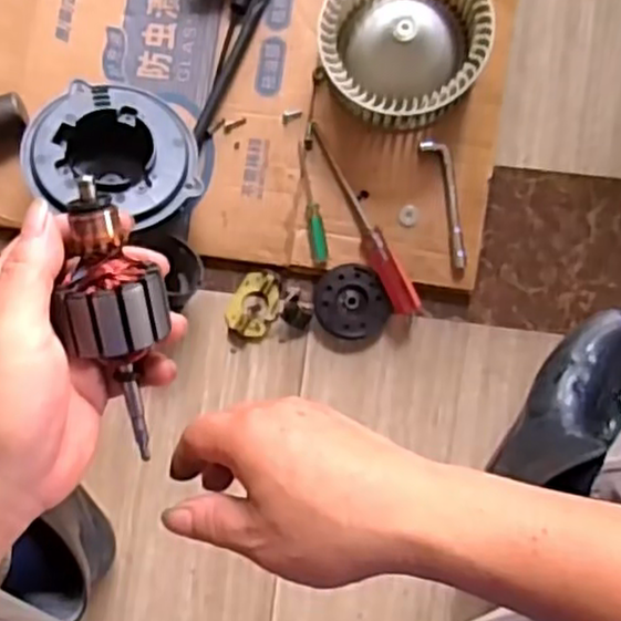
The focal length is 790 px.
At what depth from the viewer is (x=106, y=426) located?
76.2 centimetres

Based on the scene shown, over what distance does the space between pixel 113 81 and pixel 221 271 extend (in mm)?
215

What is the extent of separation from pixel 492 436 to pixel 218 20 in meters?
0.476

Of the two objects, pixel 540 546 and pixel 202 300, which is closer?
pixel 540 546

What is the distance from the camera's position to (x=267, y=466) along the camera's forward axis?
0.329 meters

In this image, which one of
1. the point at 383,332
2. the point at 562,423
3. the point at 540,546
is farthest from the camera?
the point at 383,332

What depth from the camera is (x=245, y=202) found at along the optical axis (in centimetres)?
74.9

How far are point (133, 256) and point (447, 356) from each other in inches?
18.18

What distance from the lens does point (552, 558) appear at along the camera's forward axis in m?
0.292

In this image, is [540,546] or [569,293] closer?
[540,546]

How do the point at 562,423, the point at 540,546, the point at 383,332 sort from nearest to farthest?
the point at 540,546 < the point at 562,423 < the point at 383,332

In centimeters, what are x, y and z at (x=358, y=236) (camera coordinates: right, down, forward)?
(4.1, -7.0, 74.9)

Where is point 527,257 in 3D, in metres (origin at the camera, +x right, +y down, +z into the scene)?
(0.200, -0.051, 0.774)

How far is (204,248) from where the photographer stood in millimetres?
749

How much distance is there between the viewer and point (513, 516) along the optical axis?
0.302 meters

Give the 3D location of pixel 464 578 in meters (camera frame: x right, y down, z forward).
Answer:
(0.056, 0.100, 0.303)

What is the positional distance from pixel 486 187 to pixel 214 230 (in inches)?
9.99

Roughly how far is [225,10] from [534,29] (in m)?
0.295

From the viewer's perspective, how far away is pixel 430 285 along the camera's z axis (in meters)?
0.759

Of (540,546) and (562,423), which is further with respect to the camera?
(562,423)

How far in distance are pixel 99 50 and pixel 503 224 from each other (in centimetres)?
42.8

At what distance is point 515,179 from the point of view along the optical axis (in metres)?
0.778

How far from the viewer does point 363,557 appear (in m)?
0.312
